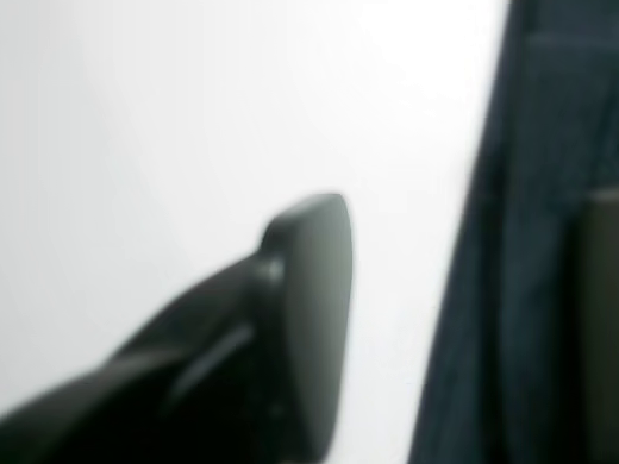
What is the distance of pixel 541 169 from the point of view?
11.8 cm

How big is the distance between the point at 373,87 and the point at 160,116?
0.162 ft

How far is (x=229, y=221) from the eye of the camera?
0.154 metres

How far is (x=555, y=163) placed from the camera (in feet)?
0.383

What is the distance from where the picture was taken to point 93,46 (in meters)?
0.168

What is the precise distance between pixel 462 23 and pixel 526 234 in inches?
1.98

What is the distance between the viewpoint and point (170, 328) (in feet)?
0.289

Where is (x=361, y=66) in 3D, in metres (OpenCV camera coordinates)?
(0.012, -0.036, 0.146)

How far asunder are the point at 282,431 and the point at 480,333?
0.161 ft

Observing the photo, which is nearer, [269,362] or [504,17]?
[269,362]

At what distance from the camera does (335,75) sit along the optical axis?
148mm

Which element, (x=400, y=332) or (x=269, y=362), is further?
(x=400, y=332)

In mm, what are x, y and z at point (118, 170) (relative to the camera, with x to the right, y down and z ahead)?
(-41, -13, 164)

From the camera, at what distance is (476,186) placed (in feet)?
0.438

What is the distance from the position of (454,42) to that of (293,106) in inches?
1.49

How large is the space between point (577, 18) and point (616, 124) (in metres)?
0.026

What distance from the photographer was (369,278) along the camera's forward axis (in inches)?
5.61

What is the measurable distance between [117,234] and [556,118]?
0.334 feet

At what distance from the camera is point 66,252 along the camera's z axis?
0.550 feet

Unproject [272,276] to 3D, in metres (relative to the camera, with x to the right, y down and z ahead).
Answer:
(-0.004, 0.006, 0.090)
